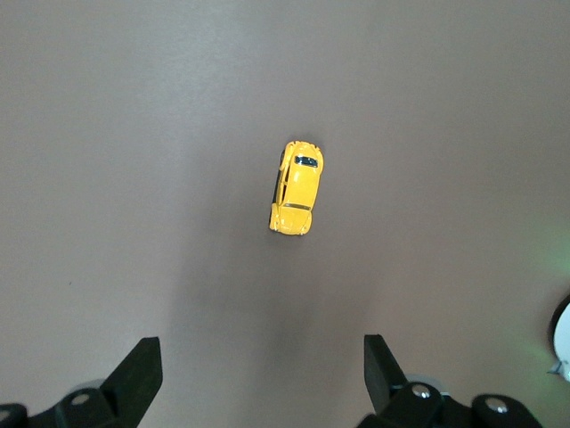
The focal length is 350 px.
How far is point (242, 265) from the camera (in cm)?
41.6
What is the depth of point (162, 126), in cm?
36.6
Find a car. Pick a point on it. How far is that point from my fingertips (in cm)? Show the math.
Where the fingertips would meet: at (264, 341), depth ≈ 16.4 cm
Car: at (296, 187), depth ≈ 37.6 cm
Forward = object depth − fingertip depth = 37.6 − 16.4 = 21.2 cm
Right of the fingertips ≈ 2.1 cm
Down from the fingertips ≈ -9.0 cm
Total distance = √(forward² + right² + down²) = √(21.2² + 2.1² + (-9.0)²) = 23.1 cm
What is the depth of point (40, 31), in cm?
32.8
